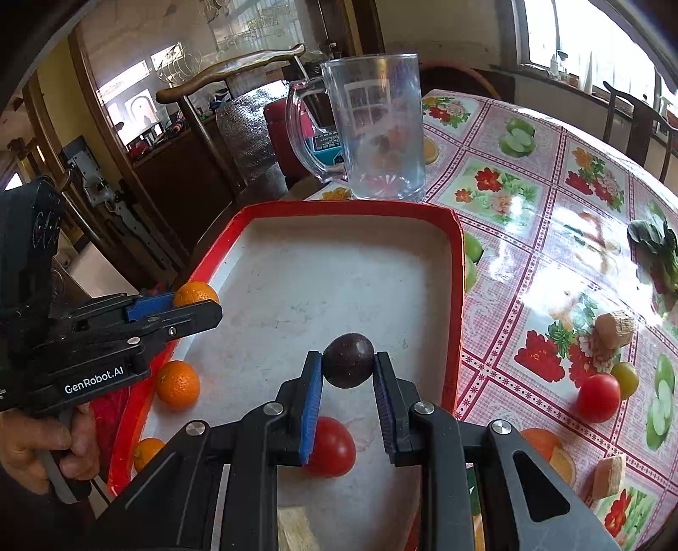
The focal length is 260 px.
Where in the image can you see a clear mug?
(376,126)

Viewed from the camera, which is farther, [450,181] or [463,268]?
[450,181]

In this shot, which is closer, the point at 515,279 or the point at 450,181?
the point at 515,279

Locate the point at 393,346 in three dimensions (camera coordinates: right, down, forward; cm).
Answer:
(3.1, 3.4, 15.9)

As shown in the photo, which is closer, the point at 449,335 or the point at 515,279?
the point at 449,335

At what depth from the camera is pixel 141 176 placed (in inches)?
28.10

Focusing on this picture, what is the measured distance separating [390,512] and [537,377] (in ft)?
0.388

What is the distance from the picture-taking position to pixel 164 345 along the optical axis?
116mm

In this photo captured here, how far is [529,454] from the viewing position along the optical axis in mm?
49

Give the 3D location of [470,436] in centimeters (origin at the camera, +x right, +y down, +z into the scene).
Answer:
(4.0, 4.6, 6.7)

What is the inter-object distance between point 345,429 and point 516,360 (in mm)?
114

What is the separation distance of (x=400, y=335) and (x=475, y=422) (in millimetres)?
73

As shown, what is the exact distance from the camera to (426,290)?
17.9 centimetres

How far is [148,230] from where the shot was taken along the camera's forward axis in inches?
33.90

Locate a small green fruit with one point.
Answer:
(624,378)

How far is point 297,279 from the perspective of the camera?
0.681ft

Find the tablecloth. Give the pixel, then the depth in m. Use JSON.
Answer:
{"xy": [529, 190], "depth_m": 0.220}

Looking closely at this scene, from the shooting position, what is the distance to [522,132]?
242 mm

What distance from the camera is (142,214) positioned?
0.804 metres

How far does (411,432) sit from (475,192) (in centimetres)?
25.5
